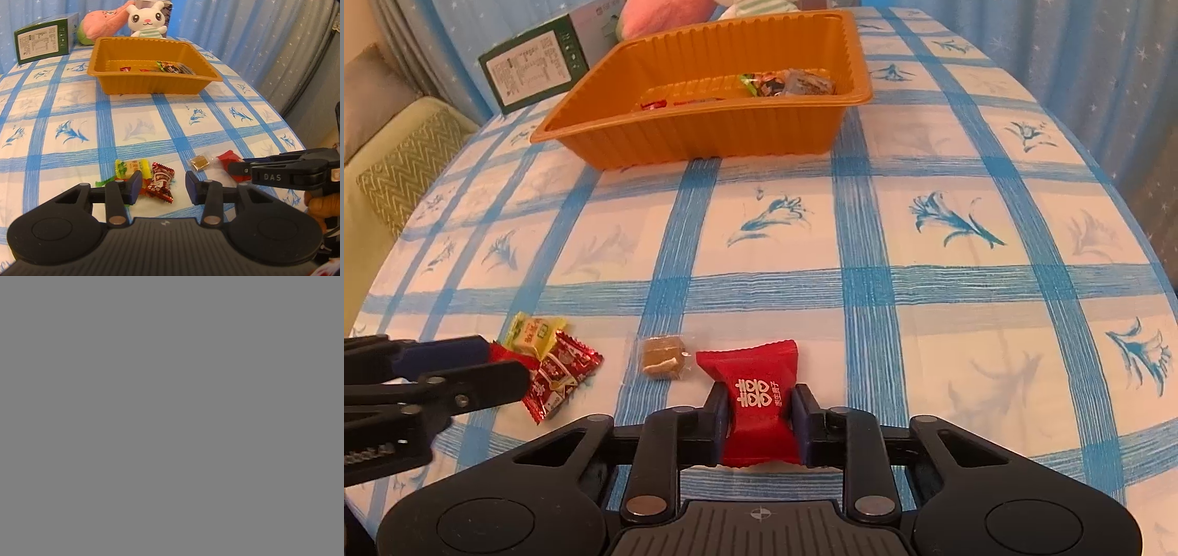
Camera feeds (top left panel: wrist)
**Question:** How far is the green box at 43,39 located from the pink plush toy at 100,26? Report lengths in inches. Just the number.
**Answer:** 7.8

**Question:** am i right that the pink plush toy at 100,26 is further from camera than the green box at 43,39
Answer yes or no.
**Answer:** Yes.

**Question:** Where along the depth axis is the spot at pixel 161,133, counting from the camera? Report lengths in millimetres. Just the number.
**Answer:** 269

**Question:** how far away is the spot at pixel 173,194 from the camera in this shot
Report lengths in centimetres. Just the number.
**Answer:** 20.4

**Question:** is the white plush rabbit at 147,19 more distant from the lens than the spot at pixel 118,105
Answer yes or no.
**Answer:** Yes.

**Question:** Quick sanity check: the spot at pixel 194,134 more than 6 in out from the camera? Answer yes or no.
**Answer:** Yes.

